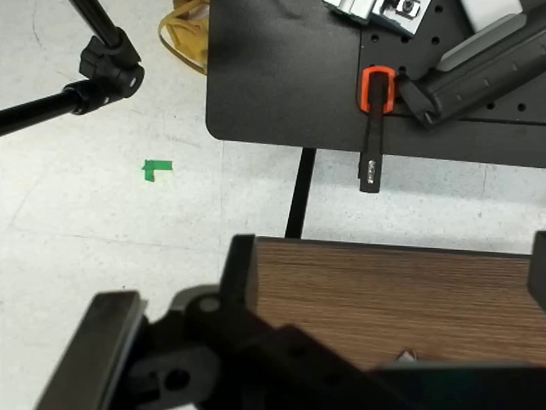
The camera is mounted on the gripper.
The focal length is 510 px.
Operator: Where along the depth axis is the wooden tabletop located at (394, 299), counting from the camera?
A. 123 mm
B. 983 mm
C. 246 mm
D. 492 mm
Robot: D
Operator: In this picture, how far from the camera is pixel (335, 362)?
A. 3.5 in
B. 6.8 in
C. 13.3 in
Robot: A
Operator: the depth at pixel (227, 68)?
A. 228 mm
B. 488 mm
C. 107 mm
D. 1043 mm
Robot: B
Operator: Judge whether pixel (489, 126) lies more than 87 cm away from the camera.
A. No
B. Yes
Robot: A
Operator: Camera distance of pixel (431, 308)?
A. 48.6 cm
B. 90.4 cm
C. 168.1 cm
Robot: A
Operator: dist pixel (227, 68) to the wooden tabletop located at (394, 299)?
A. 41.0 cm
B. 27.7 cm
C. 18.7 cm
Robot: B
